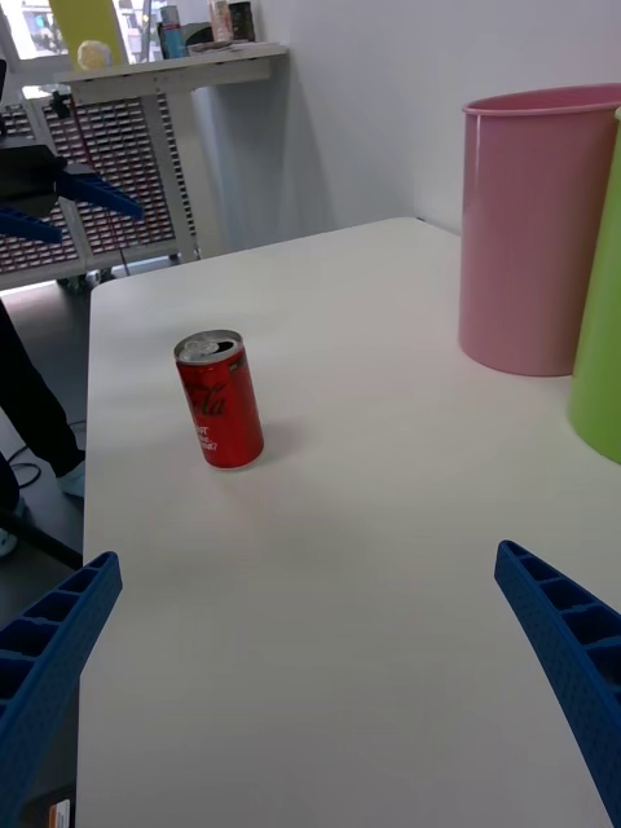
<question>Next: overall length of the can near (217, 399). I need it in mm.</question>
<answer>111</answer>
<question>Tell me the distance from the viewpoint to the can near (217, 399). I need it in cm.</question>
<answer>37.1</answer>
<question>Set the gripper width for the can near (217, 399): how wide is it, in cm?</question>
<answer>5.0</answer>
